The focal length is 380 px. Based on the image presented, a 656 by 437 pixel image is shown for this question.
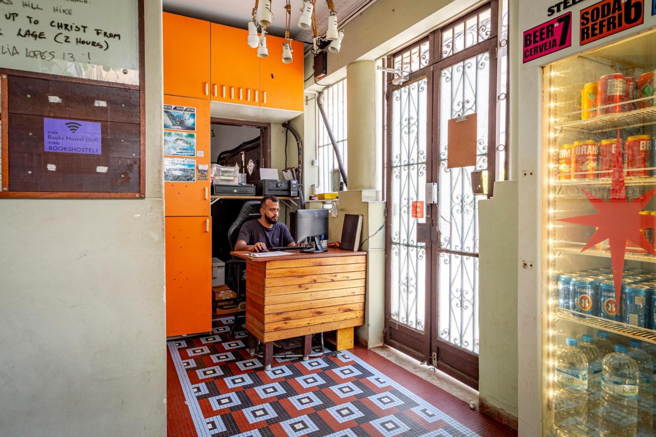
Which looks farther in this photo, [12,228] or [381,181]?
[381,181]

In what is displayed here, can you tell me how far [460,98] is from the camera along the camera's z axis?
9.64ft

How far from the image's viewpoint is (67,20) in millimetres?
1654

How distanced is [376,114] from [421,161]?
0.78m

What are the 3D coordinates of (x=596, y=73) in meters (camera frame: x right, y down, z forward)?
(1.32, -0.72, 1.88)

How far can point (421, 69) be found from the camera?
329 cm

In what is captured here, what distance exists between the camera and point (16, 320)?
1.60 m

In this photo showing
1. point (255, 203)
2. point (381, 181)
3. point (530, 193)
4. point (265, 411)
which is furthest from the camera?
point (255, 203)

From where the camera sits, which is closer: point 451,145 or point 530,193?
point 530,193

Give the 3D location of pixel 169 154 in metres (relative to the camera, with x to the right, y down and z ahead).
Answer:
(-1.60, -0.65, 3.87)

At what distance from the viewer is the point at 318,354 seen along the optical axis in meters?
3.53

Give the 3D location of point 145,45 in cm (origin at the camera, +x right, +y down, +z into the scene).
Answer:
(-85, -81, 178)

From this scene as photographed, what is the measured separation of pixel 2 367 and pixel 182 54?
331 centimetres

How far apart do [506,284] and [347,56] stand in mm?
2777

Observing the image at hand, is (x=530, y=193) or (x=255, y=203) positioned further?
(x=255, y=203)

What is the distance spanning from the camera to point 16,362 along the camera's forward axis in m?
1.60

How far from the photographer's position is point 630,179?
164cm

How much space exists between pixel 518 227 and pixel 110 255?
214 centimetres

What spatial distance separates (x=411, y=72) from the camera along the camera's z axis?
343 cm

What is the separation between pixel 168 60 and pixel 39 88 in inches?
99.0

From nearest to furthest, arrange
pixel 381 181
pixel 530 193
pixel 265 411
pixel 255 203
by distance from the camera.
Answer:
pixel 530 193, pixel 265 411, pixel 381 181, pixel 255 203

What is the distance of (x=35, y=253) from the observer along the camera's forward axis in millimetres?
1630

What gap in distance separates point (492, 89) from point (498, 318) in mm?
1539
